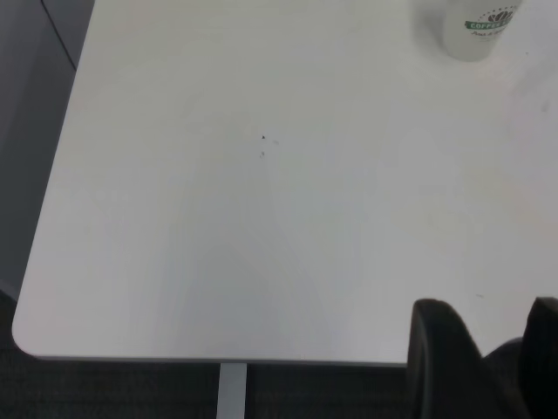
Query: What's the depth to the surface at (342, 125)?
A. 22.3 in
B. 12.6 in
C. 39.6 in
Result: A. 22.3 in
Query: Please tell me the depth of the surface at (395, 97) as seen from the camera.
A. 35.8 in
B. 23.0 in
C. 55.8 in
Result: B. 23.0 in
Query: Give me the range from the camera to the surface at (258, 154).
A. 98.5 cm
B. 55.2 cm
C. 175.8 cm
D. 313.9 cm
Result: B. 55.2 cm
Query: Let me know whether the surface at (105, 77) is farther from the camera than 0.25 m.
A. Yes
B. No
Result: A. Yes
